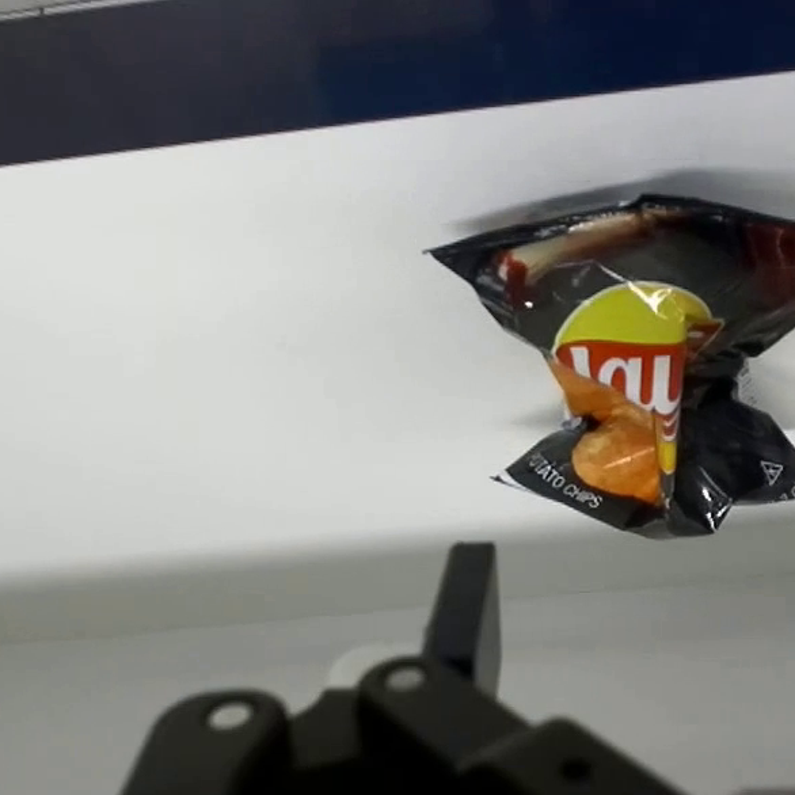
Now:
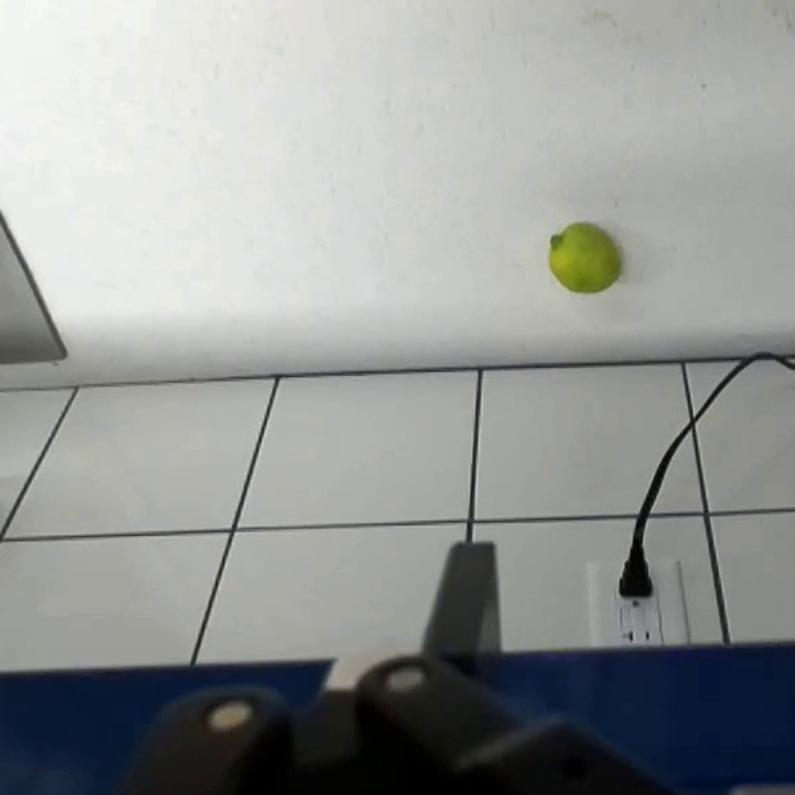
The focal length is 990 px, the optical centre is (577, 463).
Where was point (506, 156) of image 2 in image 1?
out of view
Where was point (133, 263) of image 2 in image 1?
out of view
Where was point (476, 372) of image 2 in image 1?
out of view
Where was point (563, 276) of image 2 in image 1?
out of view
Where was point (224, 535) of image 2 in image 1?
hidden
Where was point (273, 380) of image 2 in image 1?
out of view
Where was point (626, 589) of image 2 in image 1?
hidden
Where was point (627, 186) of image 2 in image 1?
out of view
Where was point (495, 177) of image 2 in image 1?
out of view
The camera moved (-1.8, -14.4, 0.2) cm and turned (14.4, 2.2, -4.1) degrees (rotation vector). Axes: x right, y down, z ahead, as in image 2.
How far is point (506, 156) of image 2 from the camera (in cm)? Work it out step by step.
Match in image 1: out of view, so can't triangulate
Depth ≈ 82.9 cm
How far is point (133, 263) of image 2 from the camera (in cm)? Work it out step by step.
Match in image 1: out of view, so can't triangulate
Depth ≈ 89.4 cm
